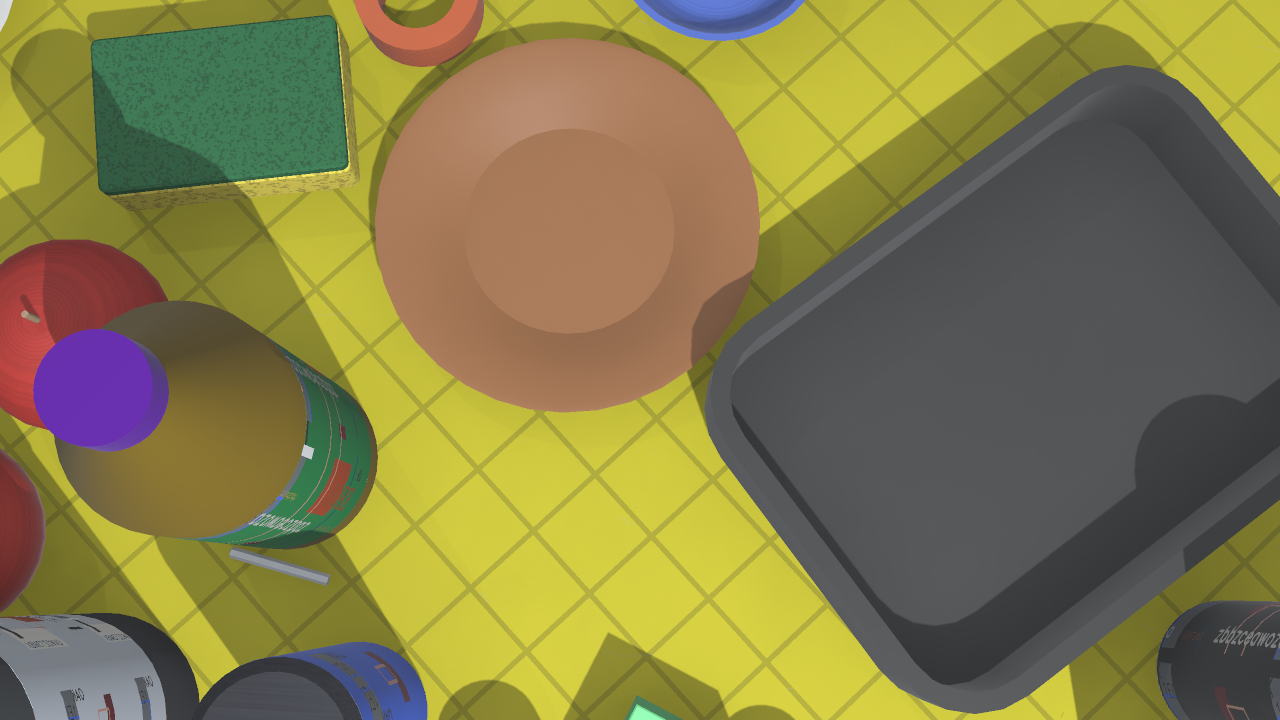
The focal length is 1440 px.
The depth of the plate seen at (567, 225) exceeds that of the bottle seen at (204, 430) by one hundred eighty-two millimetres.
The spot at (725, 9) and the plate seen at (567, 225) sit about one hundred eleven millimetres from each other.
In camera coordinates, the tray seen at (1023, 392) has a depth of five hundred sixty-eight millimetres.
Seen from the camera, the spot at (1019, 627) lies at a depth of five hundred fifty-four millimetres.
